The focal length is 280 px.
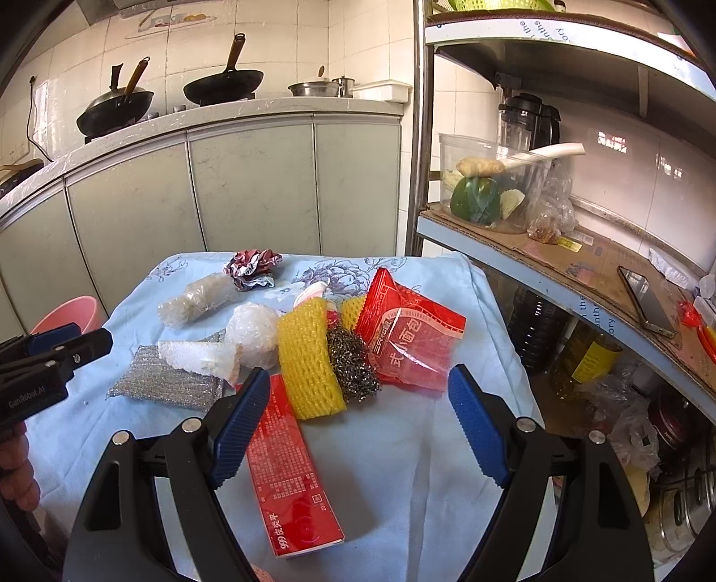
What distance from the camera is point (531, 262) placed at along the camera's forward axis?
14.04 inches

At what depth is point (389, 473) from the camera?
158mm

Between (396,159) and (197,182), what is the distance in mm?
749

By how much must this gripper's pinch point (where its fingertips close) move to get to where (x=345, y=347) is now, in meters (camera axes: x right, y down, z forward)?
(-0.011, 0.000, 0.063)

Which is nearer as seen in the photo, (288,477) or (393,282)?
(288,477)

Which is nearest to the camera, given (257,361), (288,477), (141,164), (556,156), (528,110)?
(288,477)

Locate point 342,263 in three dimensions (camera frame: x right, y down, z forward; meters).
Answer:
(-0.022, -0.042, 0.363)

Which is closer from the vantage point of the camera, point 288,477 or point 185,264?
point 288,477

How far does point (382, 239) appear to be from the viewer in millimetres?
1168

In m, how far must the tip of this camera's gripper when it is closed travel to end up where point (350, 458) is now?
0.088

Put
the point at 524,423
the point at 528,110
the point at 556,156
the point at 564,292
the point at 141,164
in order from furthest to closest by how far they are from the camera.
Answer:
the point at 141,164 > the point at 528,110 > the point at 556,156 > the point at 564,292 > the point at 524,423

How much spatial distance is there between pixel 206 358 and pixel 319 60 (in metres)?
1.569

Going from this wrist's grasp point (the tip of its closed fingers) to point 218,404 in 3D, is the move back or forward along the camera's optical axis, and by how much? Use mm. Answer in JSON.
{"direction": "back", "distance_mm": 46}

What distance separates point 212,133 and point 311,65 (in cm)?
90.7

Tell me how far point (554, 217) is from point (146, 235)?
984mm

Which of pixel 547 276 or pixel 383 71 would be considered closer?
pixel 547 276

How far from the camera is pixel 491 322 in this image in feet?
0.911

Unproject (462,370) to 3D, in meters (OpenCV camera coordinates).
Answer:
(0.043, 0.031, 0.106)

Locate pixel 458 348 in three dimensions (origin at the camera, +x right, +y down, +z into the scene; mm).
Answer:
(96, 52, 252)

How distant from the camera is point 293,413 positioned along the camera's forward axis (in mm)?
177

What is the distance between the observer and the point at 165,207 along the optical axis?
602mm

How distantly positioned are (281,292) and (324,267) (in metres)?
0.065

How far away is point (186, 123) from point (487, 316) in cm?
80.3

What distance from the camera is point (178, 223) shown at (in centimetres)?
64.9

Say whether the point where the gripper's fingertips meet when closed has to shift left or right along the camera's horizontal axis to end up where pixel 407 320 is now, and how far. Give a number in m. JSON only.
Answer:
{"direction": "right", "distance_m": 0.036}

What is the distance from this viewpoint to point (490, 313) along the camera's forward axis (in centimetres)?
29.2

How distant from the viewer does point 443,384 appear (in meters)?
0.208
